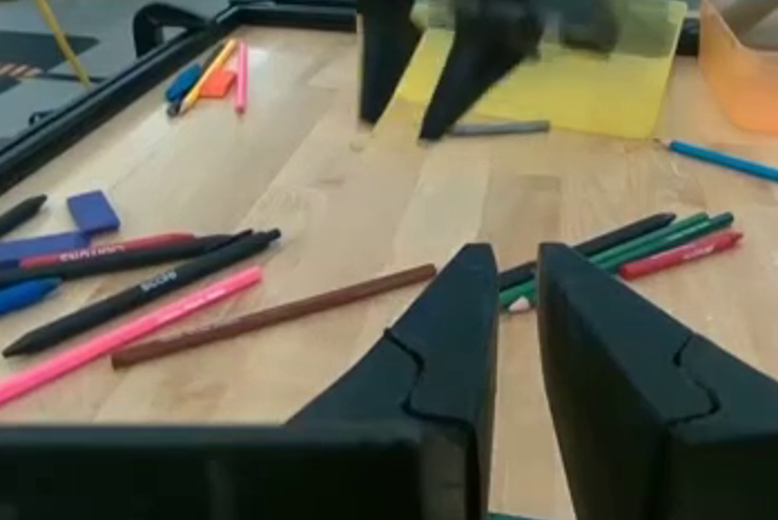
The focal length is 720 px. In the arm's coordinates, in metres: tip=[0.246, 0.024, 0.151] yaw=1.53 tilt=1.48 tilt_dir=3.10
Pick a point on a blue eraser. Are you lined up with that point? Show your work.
Blue eraser: pixel (92, 210)
Where the gripper would land, going straight down: below the image
Gap right in the image ≈ -0.219 m
Gap up in the image ≈ 0.280 m
Image right, in the arm's axes = (cos(yaw), sin(yaw)) = (cos(1.53), sin(1.53)) = (0.041, 0.999)
Image up, in the arm's axes = (-sin(yaw), cos(yaw)) = (-0.999, 0.041)
Move = gap right × image right + gap up × image up = -0.219 × (0.041, 0.999) + 0.280 × (-0.999, 0.041) = (-0.289, -0.207) m
Target = tip + move = (0.246, 0.024) + (-0.289, -0.207) = (-0.043, -0.183) m
Length of the move = √((-0.289)² + (-0.207)²) = 0.355 m
Lined up (within 0.02 m)? 0.355 ≥ 0.02, so no
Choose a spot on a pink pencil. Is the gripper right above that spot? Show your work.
Pink pencil: pixel (105, 344)
Where the gripper would land, going straight down: below the image
Gap right in the image ≈ -0.164 m
Gap up in the image ≈ 0.169 m
Image right, in the arm's axes = (cos(yaw), sin(yaw)) = (cos(1.53), sin(1.53)) = (0.041, 0.999)
Image up, in the arm's axes = (-sin(yaw), cos(yaw)) = (-0.999, 0.041)
Move = gap right × image right + gap up × image up = -0.164 × (0.041, 0.999) + 0.169 × (-0.999, 0.041) = (-0.176, -0.157) m
Target = tip + move = (0.246, 0.024) + (-0.176, -0.157) = (0.070, -0.133) m
Length of the move = √((-0.176)² + (-0.157)²) = 0.236 m
Lined up (within 0.02 m)? 0.236 ≥ 0.02, so no
